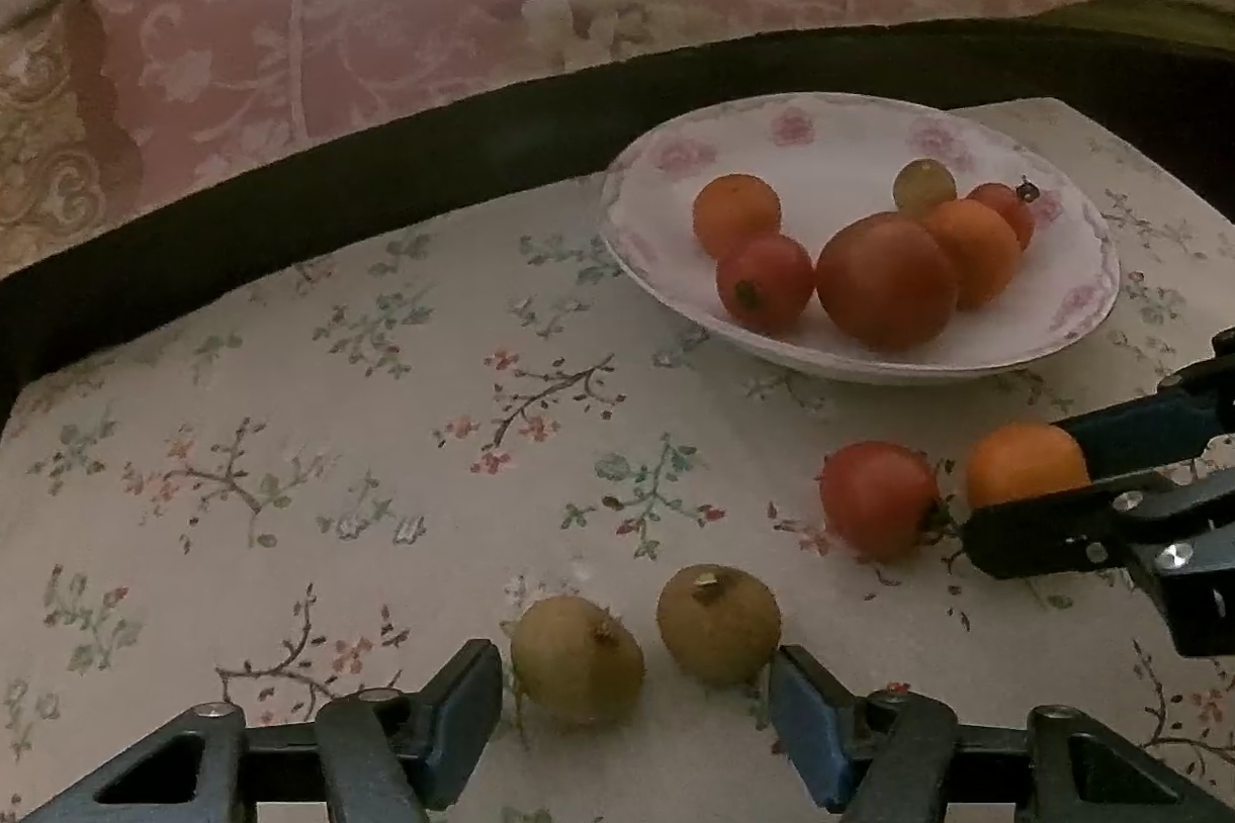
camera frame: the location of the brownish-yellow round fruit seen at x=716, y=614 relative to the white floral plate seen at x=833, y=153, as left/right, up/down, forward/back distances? 0.067 m left, 0.168 m down and 0.136 m back
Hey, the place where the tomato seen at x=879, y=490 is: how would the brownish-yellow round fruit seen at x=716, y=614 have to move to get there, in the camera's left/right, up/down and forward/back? 0.041 m right, 0.026 m up and 0.018 m forward
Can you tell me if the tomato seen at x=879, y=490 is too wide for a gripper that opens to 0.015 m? Yep
